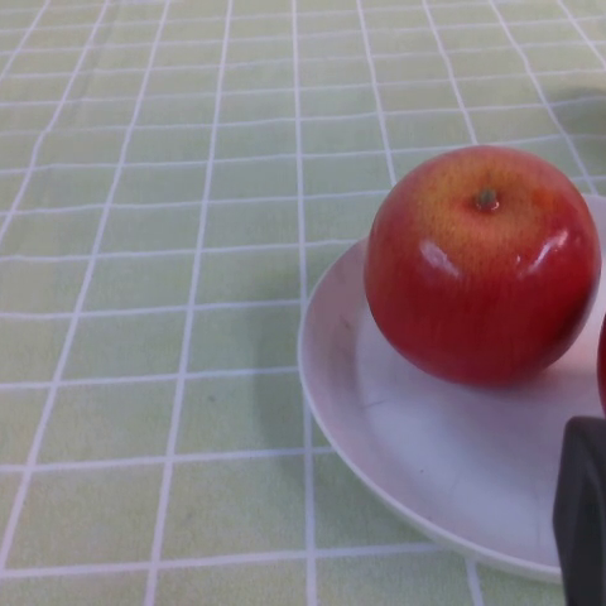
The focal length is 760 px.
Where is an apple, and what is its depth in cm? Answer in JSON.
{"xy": [482, 261], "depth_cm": 23.2}
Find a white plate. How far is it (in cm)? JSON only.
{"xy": [460, 460], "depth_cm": 25.8}
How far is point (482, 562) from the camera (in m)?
0.221
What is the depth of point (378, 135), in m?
0.430
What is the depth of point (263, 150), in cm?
42.2
